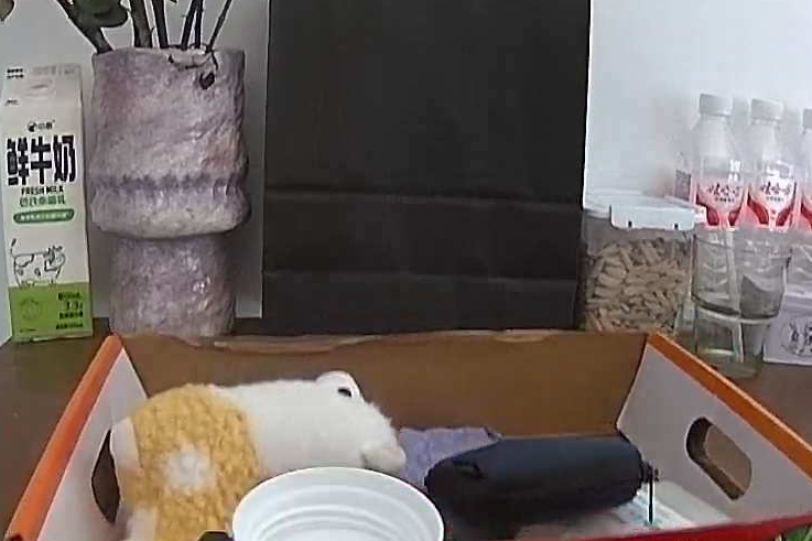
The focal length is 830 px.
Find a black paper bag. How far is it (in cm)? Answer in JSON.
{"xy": [423, 78], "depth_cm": 61.4}
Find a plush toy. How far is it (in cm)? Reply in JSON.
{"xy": [196, 446], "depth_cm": 31.3}
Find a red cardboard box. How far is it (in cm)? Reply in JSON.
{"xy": [772, 536], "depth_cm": 27.5}
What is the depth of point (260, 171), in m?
0.685
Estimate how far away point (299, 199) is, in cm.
63.6
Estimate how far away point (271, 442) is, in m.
0.328
